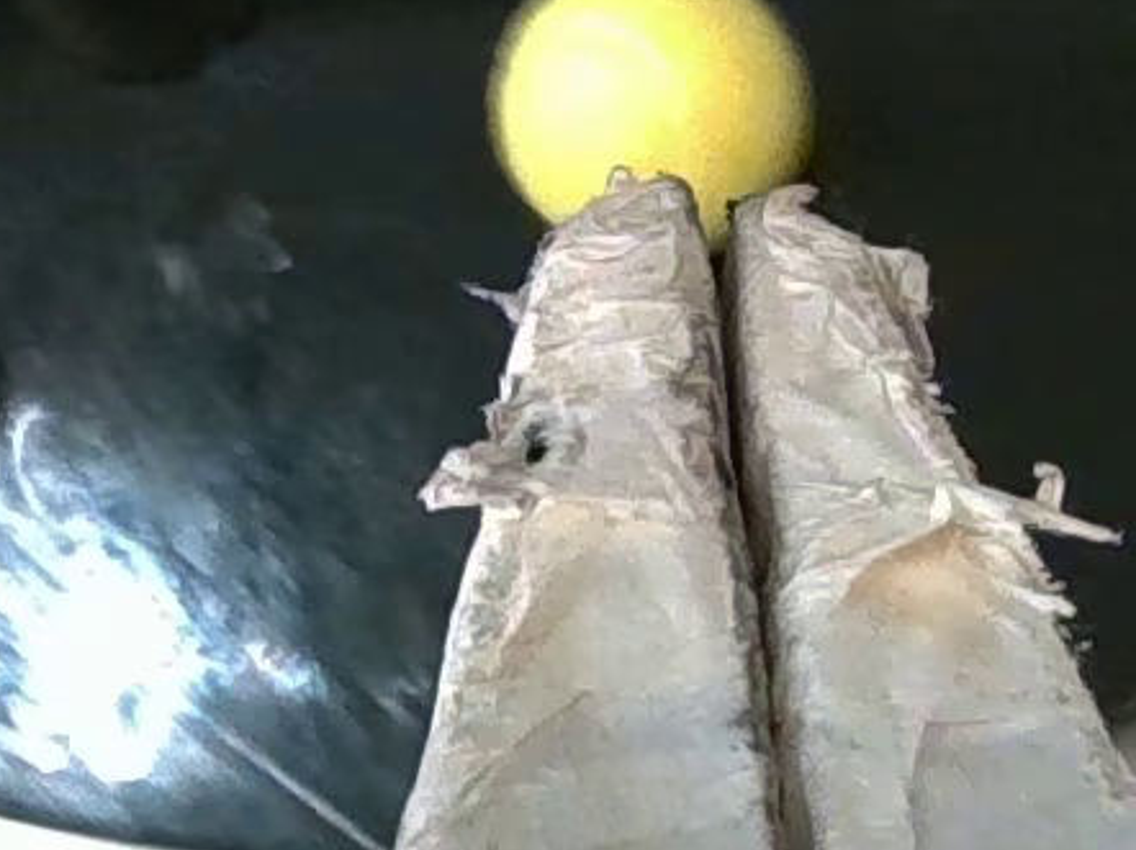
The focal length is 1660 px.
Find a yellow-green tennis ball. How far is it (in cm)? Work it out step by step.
Position in the image: (648, 62)
Edges: (495, 72), (811, 112)
Span in the image = √((811 - 495)² + (112 - 72)²) = 319 px
True span ≈ 6.7 cm
Depth = focal length × true span / span in the image = 1660 × 6.7 / 319 = 34.9 cm
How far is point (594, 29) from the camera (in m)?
0.334
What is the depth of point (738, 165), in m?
0.329
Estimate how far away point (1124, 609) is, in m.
0.344
